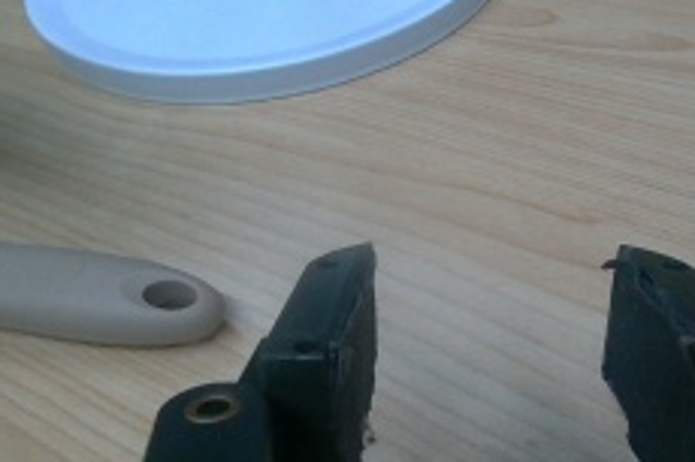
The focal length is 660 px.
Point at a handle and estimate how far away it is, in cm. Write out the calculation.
Location: (40, 291)
Opposite edges: (1, 326), (12, 245)
Size in the image = sqrt((12 - 1)**2 + (326 - 245)**2) = 82 px
Actual size ~ 2.1 cm
Depth = focal length * actual size / size in the image = 660 * 2.1 / 82 = 16.9 cm
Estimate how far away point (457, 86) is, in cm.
22.7
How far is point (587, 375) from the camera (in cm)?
15.4
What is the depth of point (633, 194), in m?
0.19
